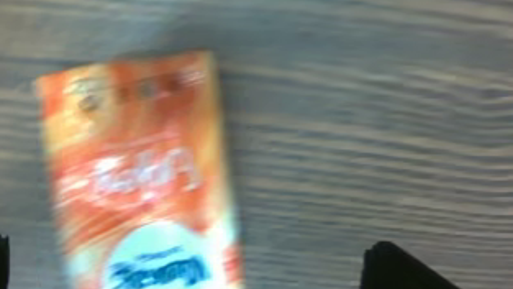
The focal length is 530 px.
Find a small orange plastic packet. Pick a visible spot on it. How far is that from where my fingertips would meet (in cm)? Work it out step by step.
Where the fingertips would meet: at (187, 270), depth ≈ 9.5 cm
Small orange plastic packet: at (133, 115), depth ≈ 15.1 cm
Forward = object depth - fingertip depth = 15.1 - 9.5 = 5.6 cm
Right of the fingertips ≈ -1.5 cm
Down from the fingertips ≈ -2.3 cm
Straight-line distance = sqrt(forward^2 + right^2 + down^2) = sqrt(5.6^2 + (-1.5)^2 + (-2.3)^2) = 6.2 cm
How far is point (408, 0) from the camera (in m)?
0.175
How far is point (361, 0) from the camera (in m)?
0.175
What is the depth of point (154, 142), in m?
0.151
